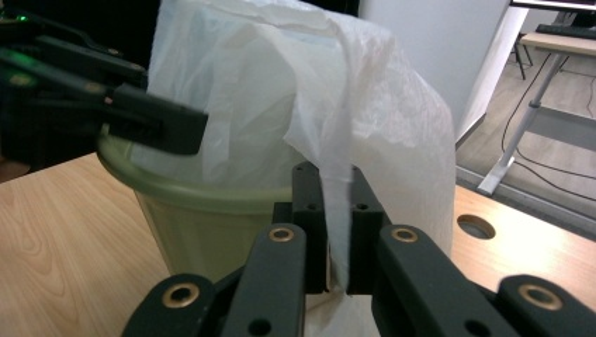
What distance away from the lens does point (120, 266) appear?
33.9 cm

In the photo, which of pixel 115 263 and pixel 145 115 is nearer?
pixel 145 115

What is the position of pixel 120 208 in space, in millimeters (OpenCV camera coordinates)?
(-241, 55, 414)

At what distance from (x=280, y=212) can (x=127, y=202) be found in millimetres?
414

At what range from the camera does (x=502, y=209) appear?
46.0 centimetres

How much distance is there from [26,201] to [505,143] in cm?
231.9

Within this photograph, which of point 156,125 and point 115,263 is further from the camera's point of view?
point 115,263

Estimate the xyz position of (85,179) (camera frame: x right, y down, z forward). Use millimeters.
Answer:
(-324, 17, 464)

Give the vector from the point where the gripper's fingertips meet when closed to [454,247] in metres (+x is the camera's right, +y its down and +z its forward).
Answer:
(0.192, 0.096, 0.276)

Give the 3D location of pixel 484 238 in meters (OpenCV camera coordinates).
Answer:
(0.254, 0.095, 0.413)

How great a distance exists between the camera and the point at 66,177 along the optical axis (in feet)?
1.521

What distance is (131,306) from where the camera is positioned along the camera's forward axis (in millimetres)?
301

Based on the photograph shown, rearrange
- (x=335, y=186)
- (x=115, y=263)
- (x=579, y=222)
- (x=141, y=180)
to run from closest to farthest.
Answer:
(x=335, y=186)
(x=141, y=180)
(x=115, y=263)
(x=579, y=222)

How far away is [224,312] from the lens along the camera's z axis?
0.189 ft

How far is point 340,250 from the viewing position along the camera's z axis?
77 mm

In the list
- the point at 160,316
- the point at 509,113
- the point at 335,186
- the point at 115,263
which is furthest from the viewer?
the point at 509,113

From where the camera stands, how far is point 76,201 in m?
0.422

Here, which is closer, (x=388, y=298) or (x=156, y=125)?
(x=388, y=298)

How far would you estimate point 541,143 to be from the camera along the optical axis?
2.008m

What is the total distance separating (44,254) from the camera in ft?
1.137

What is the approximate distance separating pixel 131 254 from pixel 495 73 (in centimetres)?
217.6

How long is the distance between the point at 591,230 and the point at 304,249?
6.054 feet

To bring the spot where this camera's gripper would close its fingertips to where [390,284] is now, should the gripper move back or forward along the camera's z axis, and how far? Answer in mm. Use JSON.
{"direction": "back", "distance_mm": 48}

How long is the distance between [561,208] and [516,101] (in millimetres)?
1541

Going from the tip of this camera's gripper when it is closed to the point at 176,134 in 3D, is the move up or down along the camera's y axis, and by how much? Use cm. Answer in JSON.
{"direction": "up", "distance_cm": 2.4}

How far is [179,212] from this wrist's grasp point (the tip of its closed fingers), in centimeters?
8.5

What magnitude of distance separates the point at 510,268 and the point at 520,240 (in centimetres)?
6.4
